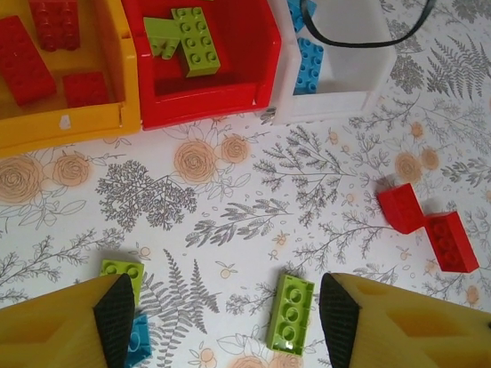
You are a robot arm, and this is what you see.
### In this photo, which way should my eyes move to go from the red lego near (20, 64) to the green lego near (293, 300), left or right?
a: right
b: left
a

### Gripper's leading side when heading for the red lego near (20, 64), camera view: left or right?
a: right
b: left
b

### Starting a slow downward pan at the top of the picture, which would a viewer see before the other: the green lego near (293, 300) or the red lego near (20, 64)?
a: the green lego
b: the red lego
b

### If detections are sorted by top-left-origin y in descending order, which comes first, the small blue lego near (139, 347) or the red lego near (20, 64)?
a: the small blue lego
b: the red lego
a

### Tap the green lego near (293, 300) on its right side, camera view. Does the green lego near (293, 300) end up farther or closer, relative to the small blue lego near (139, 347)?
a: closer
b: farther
a

